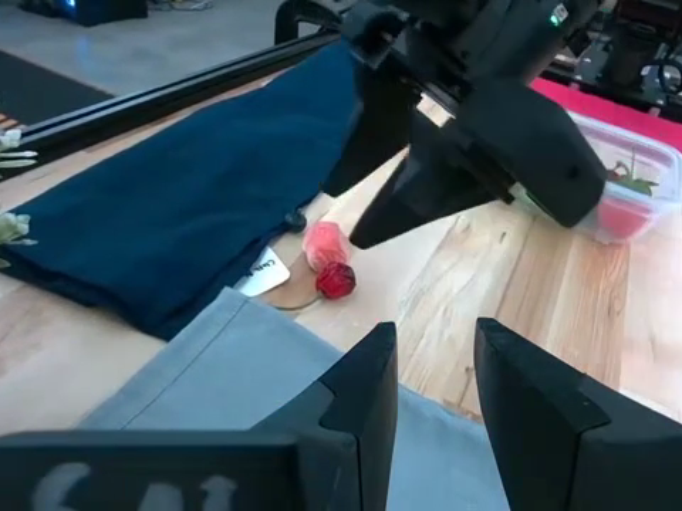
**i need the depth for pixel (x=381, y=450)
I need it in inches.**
3.0

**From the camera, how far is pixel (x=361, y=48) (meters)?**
0.246

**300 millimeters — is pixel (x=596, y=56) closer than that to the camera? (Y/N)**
N.

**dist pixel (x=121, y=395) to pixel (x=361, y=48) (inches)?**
7.9

